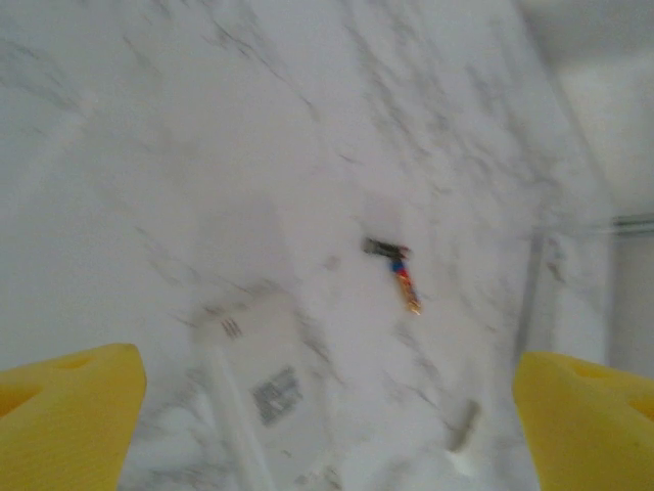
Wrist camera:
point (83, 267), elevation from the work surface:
0.000m
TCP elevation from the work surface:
0.113m
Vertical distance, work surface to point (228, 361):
0.017m
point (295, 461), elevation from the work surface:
0.017m
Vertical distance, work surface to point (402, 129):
0.000m
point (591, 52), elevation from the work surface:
0.050m
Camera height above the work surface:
0.184m
